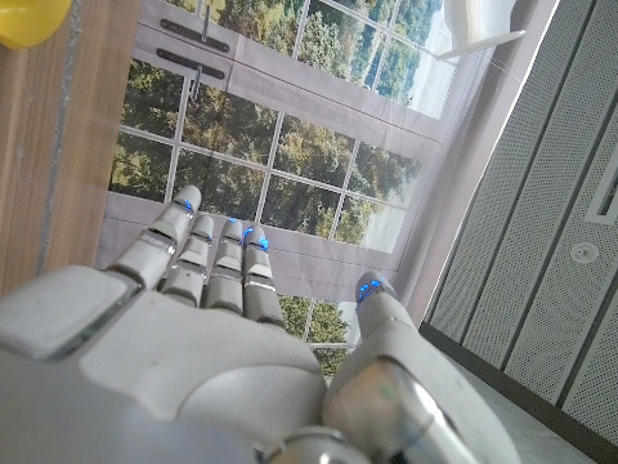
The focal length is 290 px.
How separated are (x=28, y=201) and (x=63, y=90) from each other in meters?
0.110

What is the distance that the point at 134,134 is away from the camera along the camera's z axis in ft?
1.688

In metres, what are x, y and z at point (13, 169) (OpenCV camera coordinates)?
(-0.242, -0.048, 0.209)

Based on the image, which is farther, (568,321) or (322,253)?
(568,321)

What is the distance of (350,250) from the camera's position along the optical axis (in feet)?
2.505

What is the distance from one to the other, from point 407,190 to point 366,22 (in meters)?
0.364

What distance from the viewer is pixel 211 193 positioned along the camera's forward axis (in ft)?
1.944

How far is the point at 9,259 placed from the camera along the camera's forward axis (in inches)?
8.93

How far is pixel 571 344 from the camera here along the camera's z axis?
115.5cm

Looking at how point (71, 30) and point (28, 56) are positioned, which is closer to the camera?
point (28, 56)

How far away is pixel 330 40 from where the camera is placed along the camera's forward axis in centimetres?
62.5

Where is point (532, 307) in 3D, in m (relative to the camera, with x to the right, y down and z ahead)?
(0.879, 0.281, 1.272)

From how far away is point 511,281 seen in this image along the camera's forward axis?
1.354 m

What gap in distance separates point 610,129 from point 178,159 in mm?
1516

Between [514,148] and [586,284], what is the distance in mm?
610

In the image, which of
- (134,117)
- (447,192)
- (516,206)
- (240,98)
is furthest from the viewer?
(516,206)

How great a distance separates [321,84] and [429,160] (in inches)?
13.34

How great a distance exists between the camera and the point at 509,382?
1.262 meters

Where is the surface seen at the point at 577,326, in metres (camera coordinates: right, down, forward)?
(0.943, 0.315, 1.153)

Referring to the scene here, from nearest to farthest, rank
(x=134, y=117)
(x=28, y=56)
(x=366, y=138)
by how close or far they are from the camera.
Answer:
(x=28, y=56), (x=134, y=117), (x=366, y=138)

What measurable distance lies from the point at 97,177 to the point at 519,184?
1608 millimetres

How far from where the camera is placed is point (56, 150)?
27.4 cm

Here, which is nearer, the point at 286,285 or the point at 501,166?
the point at 286,285
